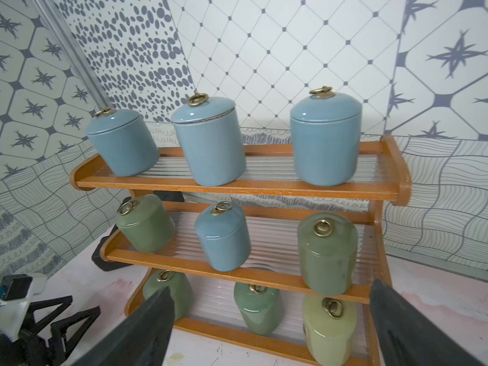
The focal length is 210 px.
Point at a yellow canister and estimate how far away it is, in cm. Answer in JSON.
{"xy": [329, 329], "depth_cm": 28.4}
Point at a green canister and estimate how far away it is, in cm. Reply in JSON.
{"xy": [327, 253], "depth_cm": 23.2}
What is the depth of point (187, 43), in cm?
43.1
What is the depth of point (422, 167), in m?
0.367
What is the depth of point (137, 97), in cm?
59.8
